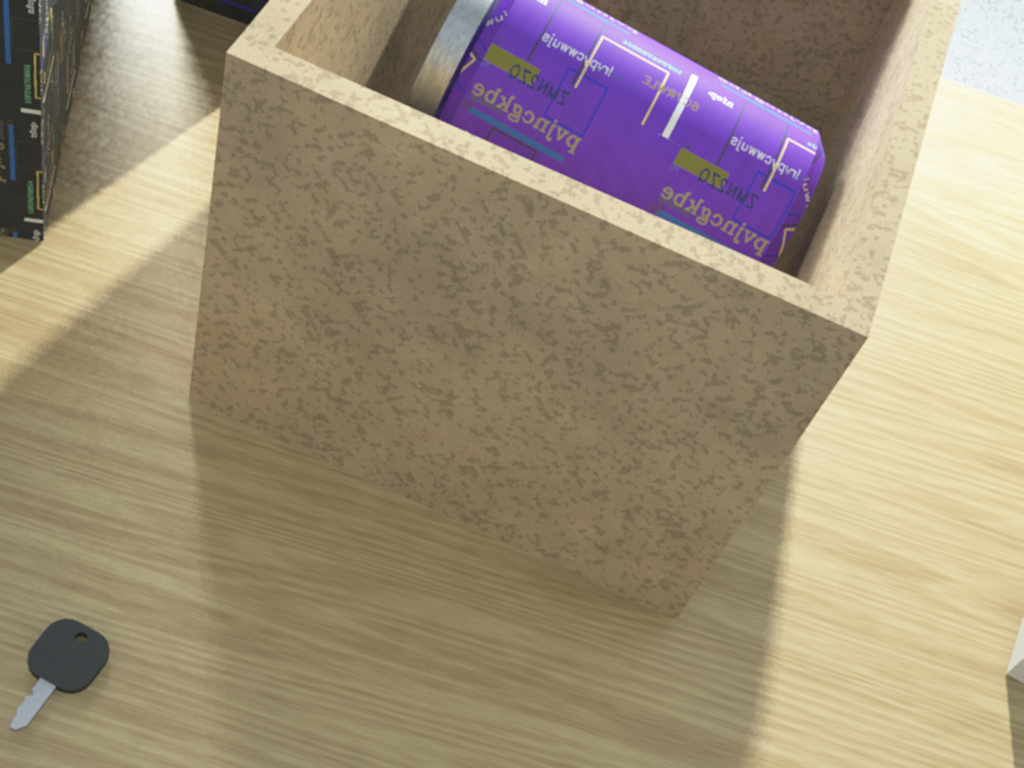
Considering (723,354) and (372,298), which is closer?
(723,354)

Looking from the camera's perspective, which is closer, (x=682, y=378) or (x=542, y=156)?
(x=682, y=378)

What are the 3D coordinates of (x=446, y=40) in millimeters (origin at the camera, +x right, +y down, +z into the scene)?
(-23, -121, 520)

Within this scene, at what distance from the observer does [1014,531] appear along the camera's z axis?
24.06 inches

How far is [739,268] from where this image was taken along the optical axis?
16.53 inches

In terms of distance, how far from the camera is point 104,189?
60.6 cm

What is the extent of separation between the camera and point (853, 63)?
69.1cm

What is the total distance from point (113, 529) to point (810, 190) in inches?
10.80

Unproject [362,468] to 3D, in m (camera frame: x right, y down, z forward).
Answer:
(-0.055, 0.031, 0.548)

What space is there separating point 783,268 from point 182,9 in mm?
300

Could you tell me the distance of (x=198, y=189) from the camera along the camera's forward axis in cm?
61.8

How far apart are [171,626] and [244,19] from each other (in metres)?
0.312

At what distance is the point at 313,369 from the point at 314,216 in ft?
0.241

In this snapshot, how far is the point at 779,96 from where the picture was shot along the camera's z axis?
0.718 metres

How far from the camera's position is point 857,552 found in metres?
0.585

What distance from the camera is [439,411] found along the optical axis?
0.507 metres

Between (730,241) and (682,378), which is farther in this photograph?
(730,241)
